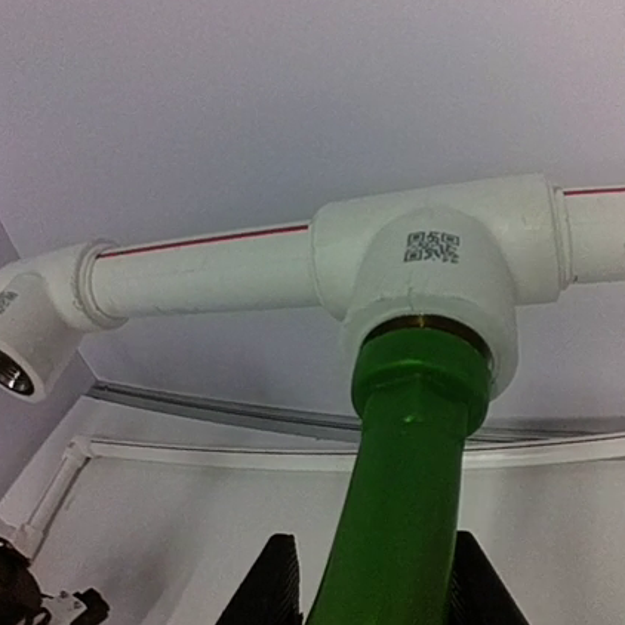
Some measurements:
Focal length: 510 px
(1) I want to know the distance between the gripper fingertips and the white tee fitting seen at [30, 331].
Options: 0.05 m | 0.14 m | 0.08 m
Solution: 0.14 m
